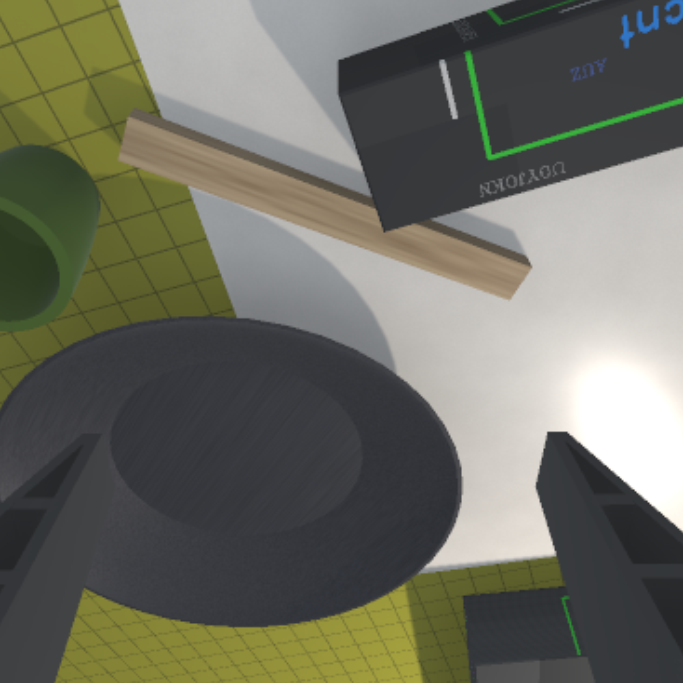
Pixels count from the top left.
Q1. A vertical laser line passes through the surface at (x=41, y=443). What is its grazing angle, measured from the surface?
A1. 58°

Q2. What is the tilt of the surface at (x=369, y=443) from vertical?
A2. 64°

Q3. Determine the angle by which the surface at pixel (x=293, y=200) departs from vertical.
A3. 90°

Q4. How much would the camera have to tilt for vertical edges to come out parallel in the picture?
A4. 52°

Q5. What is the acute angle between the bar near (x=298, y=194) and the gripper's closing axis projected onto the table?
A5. 22°

